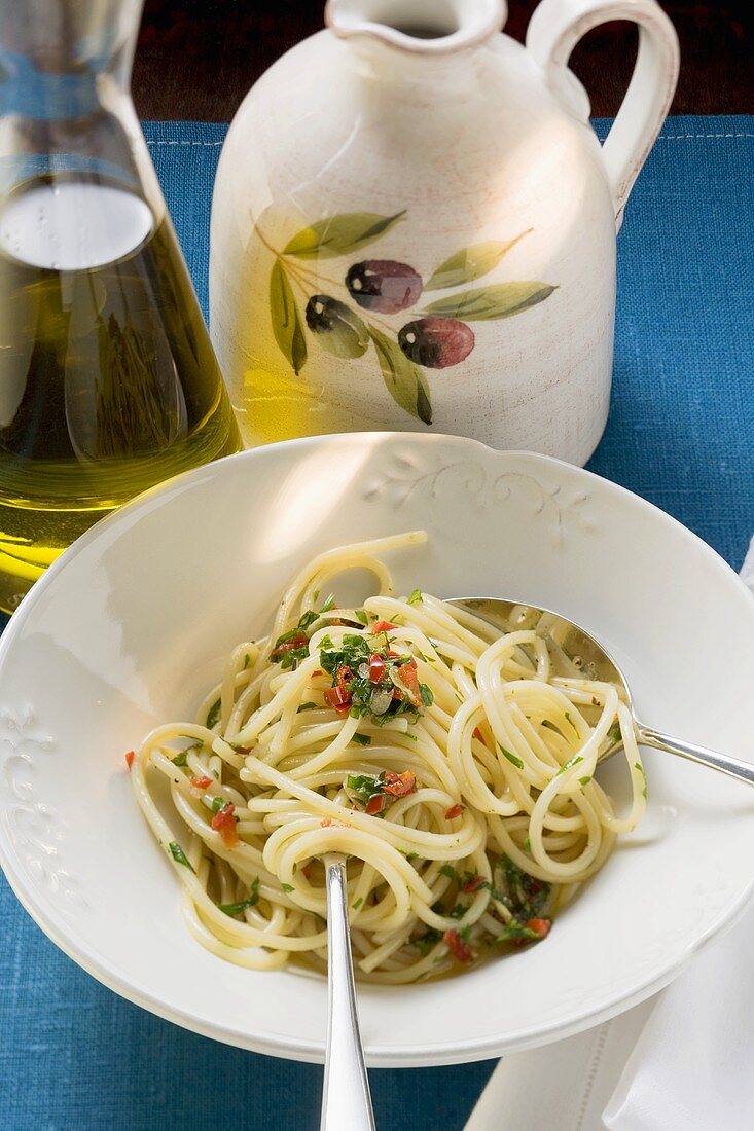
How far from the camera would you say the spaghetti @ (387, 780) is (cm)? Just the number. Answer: 60.4
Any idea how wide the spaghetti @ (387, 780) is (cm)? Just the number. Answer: 15.5
